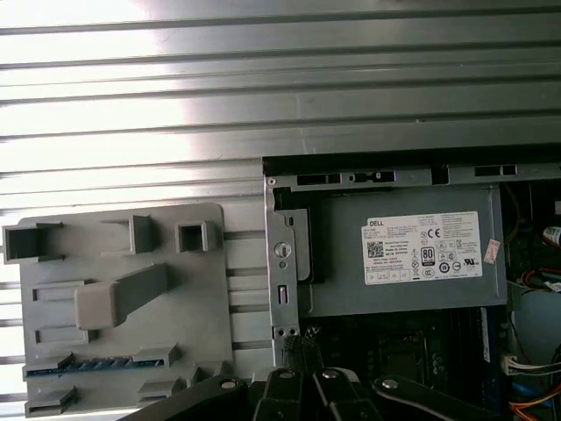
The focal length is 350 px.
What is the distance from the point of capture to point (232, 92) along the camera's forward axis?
1.253ft

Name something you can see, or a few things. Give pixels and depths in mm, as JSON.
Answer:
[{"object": "strip", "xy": [97, 363], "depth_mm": 353}, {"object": "plate", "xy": [53, 299], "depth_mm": 358}]

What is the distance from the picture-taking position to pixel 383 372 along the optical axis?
354 millimetres

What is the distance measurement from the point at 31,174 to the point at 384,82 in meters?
0.401

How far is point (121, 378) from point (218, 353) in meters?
0.106

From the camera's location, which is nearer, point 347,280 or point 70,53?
point 347,280

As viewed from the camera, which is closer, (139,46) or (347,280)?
(347,280)

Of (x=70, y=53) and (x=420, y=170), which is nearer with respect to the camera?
(x=420, y=170)

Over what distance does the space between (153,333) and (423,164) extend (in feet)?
1.022

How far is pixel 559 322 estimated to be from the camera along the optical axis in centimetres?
36.9

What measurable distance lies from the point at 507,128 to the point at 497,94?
0.131ft

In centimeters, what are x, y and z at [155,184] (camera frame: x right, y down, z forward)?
(-13.5, -3.3, 37.8)

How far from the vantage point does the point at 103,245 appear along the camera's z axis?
1.205 ft

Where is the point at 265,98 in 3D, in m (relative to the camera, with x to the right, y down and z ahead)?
(-0.015, -0.128, 0.382)

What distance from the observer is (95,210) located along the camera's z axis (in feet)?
1.232

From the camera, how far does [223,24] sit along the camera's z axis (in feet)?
1.259

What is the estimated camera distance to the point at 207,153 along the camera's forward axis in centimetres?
38.0

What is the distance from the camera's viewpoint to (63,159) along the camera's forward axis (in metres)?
0.377
